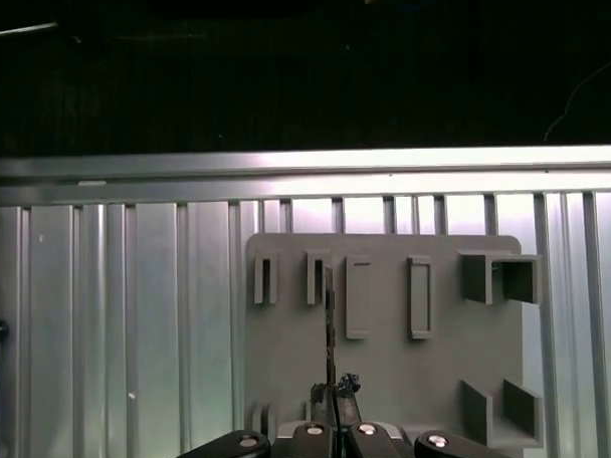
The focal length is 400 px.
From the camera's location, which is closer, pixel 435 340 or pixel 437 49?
pixel 435 340

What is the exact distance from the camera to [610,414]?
30.3 cm

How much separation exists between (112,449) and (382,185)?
28.6 cm

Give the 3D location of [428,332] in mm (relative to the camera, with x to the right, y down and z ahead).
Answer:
(88, 75, 284)

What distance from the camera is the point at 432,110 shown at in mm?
1129

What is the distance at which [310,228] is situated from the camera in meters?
0.30

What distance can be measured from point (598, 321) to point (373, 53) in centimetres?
100.3

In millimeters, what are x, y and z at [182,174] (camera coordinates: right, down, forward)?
(-95, -42, 308)

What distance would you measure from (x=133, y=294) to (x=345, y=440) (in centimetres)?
23.2

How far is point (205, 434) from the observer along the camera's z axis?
294 millimetres

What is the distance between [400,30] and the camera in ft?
3.74

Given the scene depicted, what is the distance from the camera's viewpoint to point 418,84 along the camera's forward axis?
113.0 cm

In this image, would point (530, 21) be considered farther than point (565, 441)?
Yes

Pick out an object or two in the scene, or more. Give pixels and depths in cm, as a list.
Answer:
- grey holder tray (388,381): 29.4 cm

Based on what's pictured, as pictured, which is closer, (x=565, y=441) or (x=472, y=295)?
(x=472, y=295)

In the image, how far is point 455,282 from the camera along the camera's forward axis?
298 mm

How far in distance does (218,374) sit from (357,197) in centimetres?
17.1

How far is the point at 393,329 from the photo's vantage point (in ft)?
0.97
